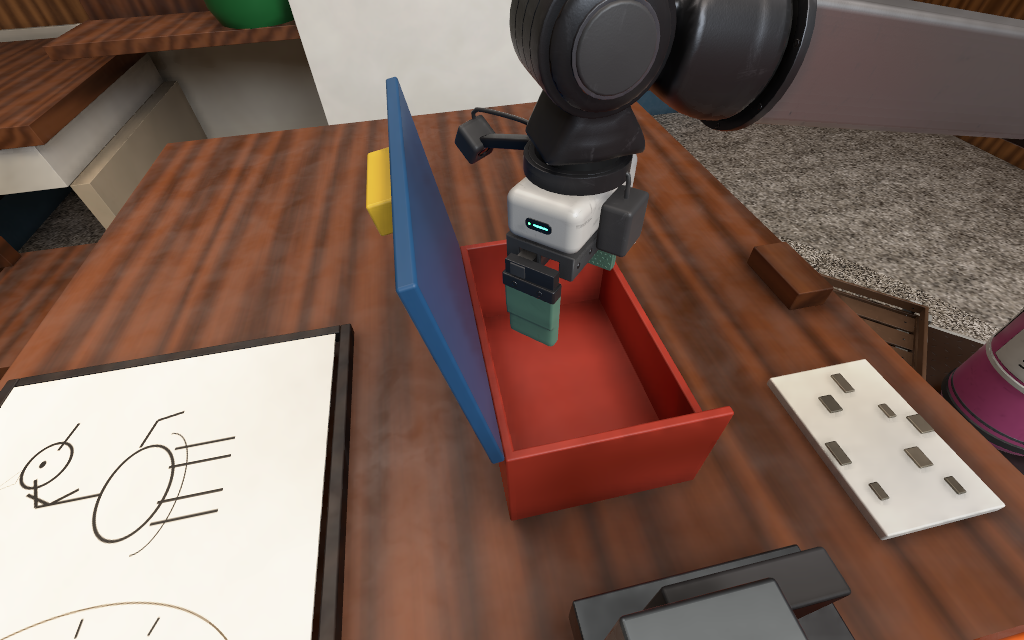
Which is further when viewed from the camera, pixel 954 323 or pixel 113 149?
pixel 113 149

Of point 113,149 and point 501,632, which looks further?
point 113,149

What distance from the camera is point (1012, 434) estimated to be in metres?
0.927

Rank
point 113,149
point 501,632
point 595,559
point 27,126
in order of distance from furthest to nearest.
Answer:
point 113,149, point 27,126, point 595,559, point 501,632

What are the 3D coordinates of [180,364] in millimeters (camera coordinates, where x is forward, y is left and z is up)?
(521, 384, -52)

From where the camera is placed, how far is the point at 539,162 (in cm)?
27.9

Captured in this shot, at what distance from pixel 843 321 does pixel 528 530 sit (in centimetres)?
47.2

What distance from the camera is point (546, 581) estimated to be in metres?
0.376

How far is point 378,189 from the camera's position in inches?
10.78

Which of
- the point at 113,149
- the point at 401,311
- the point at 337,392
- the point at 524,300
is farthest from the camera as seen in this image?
the point at 113,149

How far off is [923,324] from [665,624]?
4.673 feet

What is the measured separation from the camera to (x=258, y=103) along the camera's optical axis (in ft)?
7.526

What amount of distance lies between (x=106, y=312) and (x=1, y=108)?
1.461 m

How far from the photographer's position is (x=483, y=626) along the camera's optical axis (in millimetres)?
356

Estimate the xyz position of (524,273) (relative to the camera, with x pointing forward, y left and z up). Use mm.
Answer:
(300, -8, 31)

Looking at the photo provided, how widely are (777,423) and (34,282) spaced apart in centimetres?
163.2

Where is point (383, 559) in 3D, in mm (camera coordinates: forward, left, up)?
(392, 112, -208)

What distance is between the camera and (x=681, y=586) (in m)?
0.196

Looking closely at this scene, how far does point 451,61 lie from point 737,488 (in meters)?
1.662

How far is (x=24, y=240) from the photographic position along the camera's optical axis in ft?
6.692

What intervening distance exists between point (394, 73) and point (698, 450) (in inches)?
65.74

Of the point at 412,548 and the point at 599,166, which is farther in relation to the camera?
the point at 412,548

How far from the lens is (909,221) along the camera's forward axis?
197.0 cm
